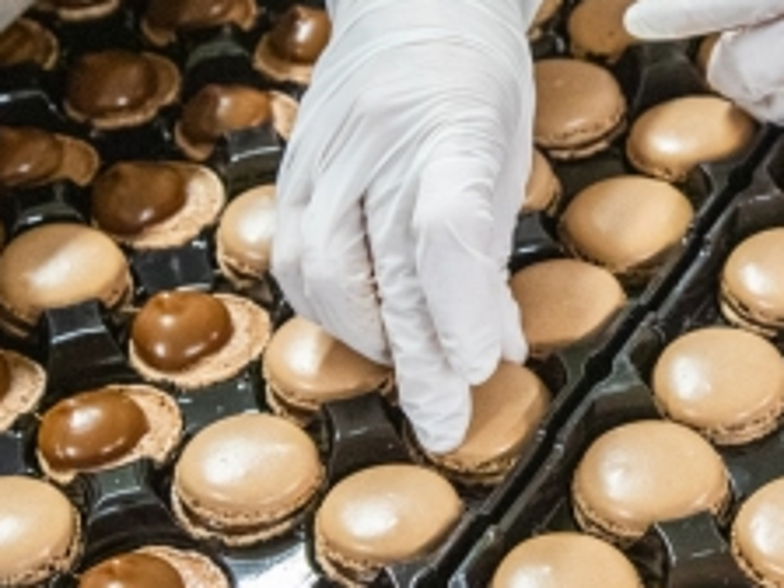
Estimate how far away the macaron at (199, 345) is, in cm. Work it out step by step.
Edges: (128, 339), (270, 338)
Physical size ≈ 4.2 cm
Apparent size = √((270 - 128)² + (339 - 338)²) = 142 px
Focal length ≈ 2560 px
Depth = focal length × physical size / apparent size = 2560 × 4.2 / 142 = 75.7 cm
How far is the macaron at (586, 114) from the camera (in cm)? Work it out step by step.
Edges: (571, 58), (571, 160)
Physical size ≈ 3.3 cm
Apparent size = 160 - 58 = 102 px
Depth = focal length × physical size / apparent size = 2560 × 3.3 / 102 = 82.8 cm
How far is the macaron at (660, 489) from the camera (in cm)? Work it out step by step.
Edges: (571, 482), (729, 482)
Physical size ≈ 4.4 cm
Apparent size = 729 - 571 = 158 px
Depth = focal length × physical size / apparent size = 2560 × 4.4 / 158 = 71.3 cm
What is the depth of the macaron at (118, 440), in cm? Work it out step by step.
Edges: (36, 445), (181, 415)
Physical size ≈ 4.2 cm
Apparent size = √((181 - 36)² + (445 - 415)²) = 148 px
Depth = focal length × physical size / apparent size = 2560 × 4.2 / 148 = 72.6 cm
